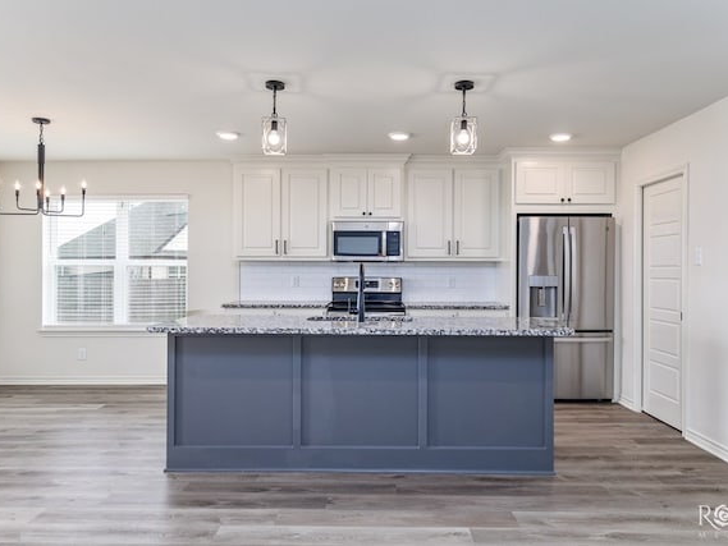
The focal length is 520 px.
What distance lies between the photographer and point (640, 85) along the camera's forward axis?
3.15 meters

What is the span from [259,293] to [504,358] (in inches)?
122

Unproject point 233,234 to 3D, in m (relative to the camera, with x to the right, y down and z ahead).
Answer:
(-1.32, -0.39, 5.29)

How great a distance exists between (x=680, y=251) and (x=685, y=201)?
0.40 meters

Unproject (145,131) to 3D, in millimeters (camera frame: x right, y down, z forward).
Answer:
(-1794, -1165, 4292)

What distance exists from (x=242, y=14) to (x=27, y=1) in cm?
89

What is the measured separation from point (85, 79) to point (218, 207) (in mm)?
2371

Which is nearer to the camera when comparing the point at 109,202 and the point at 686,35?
the point at 686,35

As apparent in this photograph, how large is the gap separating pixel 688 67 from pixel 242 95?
2.65m

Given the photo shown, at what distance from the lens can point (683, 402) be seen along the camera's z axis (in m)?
3.77

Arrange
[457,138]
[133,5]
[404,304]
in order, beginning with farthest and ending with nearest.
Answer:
[404,304] → [457,138] → [133,5]

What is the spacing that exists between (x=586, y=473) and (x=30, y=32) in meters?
3.79

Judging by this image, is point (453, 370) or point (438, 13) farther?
point (453, 370)

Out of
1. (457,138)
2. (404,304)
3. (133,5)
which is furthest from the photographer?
(404,304)

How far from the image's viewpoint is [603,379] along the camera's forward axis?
4733 mm

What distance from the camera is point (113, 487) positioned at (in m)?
2.90

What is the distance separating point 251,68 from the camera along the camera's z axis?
293cm

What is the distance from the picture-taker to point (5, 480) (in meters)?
3.02

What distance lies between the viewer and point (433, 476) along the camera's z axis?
3.04m

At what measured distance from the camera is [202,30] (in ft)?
8.08

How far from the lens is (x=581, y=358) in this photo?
4733 mm

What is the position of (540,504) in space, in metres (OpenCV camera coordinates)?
(0.91, 1.20, 2.67)

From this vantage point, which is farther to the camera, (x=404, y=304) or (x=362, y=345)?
(x=404, y=304)
